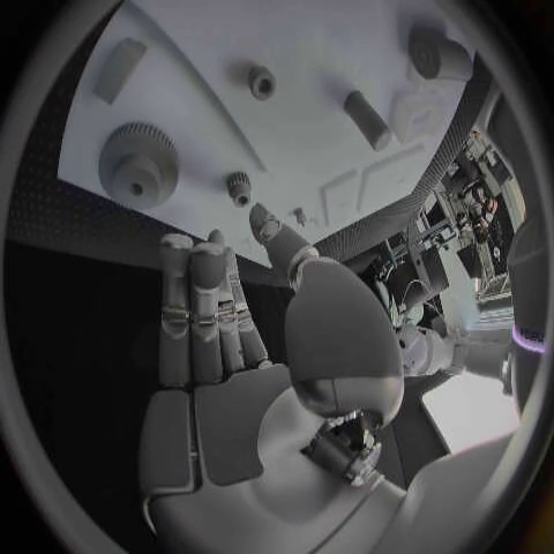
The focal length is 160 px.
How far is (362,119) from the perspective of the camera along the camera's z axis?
0.234 feet

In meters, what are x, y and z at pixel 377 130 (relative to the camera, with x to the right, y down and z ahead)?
(0.064, -0.071, 0.066)

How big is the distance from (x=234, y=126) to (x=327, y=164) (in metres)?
0.099

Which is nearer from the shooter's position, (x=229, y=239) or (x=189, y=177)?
(x=189, y=177)

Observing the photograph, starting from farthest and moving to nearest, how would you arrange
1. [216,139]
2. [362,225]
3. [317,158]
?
[362,225] > [317,158] > [216,139]

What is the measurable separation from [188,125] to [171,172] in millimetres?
29

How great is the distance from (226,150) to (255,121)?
0.034m

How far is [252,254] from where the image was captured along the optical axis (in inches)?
11.44

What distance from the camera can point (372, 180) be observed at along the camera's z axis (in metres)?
0.183

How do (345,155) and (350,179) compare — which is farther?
(350,179)

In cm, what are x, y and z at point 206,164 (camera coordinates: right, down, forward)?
(-5.4, -7.3, 10.7)

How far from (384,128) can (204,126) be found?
0.379ft

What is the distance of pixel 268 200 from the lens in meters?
0.174

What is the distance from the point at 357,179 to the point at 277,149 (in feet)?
0.428

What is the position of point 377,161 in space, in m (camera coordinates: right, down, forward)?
(0.135, -0.119, 0.151)

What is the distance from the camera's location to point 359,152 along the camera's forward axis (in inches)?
5.19

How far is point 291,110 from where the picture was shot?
7.9cm

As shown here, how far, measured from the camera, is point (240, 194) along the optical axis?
12.4 cm

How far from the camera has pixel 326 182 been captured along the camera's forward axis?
17.4 centimetres

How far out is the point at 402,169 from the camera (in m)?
0.166

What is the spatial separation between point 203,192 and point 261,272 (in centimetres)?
28.9

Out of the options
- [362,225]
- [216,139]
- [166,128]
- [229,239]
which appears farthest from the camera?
[362,225]

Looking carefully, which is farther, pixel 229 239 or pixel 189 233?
pixel 229 239
